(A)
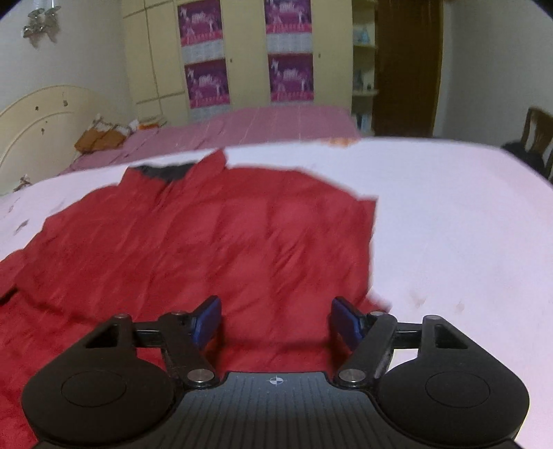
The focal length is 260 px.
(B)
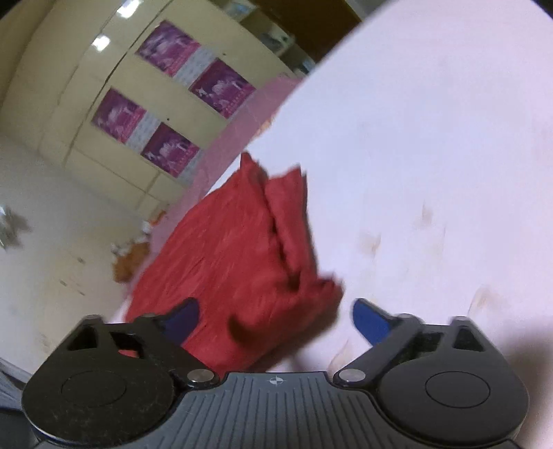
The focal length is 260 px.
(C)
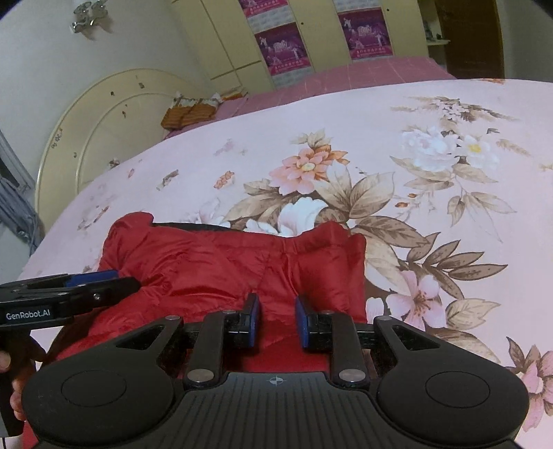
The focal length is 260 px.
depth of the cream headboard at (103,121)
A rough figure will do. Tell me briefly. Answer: It's 4ft away.
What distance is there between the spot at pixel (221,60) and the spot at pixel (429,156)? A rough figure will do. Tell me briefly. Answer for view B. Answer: My estimate is 8ft.
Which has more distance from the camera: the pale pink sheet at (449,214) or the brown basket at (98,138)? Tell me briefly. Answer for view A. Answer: It's the brown basket.
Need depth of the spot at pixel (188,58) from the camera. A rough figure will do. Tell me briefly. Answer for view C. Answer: I'd say 6ft.
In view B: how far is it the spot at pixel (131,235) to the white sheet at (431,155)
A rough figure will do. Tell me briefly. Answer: I'd say 9ft.
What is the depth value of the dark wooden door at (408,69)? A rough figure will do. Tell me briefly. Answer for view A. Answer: It's about 7ft away.
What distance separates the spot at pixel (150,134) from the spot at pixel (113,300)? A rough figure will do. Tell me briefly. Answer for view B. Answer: About 5ft, straight-line.
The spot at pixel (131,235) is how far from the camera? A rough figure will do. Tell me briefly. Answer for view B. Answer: It's about 7ft away.
